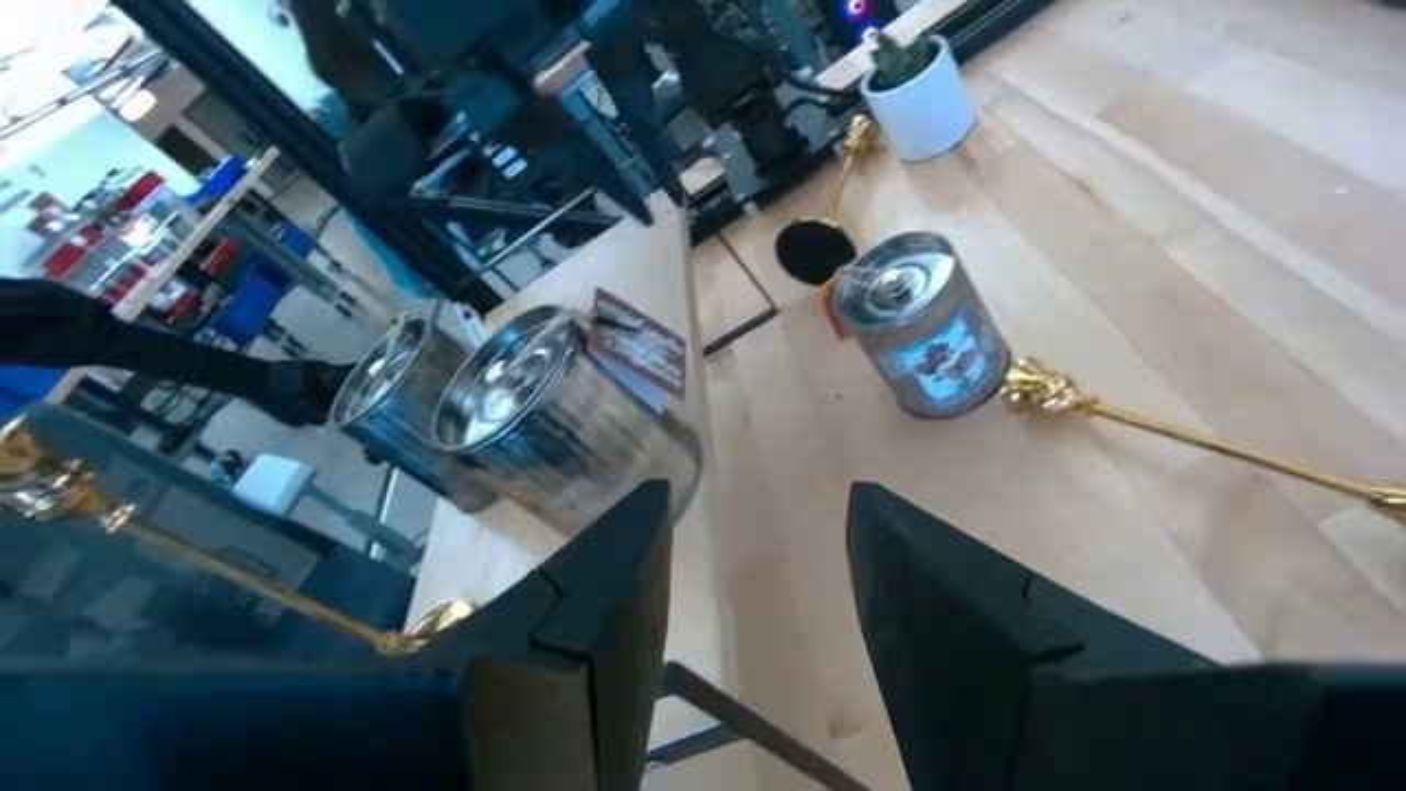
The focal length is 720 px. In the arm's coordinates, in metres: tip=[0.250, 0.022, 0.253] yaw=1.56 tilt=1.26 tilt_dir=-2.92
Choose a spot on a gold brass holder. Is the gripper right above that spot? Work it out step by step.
Gold brass holder: pixel (1042, 392)
Spot straight below the gripper: below the picture
Gap right in the picture ≈ 0.040 m
Gap up in the picture ≈ 0.214 m
Picture right, in the arm's axes = (cos(yaw), sin(yaw)) = (cos(1.56), sin(1.56)) = (0.011, 1.000)
Picture up, in the arm's axes = (-sin(yaw), cos(yaw)) = (-1.000, 0.011)
Move = gap right × picture right + gap up × picture up = 0.040 × (0.011, 1.000) + 0.214 × (-1.000, 0.011) = (-0.214, 0.042) m
Target = tip + move = (0.250, 0.022) + (-0.214, 0.042) = (0.036, 0.064) m
Distance to move = √((-0.214)² + 0.042²) = 0.218 m
Lined up (within 0.02 m)? 0.218 ≥ 0.02, so no
